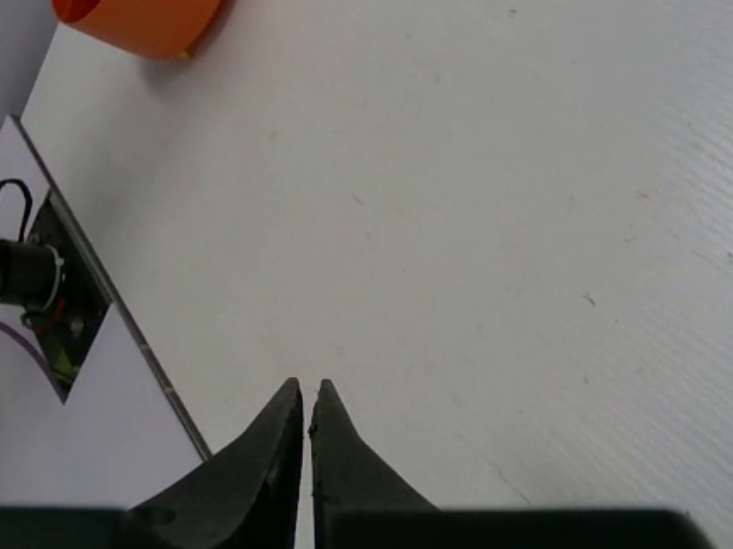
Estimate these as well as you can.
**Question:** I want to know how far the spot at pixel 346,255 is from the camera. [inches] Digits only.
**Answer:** 16.4

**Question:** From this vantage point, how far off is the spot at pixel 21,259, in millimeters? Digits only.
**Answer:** 605

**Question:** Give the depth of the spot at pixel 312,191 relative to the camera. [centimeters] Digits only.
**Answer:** 44.6

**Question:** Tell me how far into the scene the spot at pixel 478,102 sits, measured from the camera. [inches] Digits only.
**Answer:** 14.6

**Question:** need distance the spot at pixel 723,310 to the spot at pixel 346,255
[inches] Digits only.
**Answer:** 8.4

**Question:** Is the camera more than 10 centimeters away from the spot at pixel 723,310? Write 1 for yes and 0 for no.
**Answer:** 1

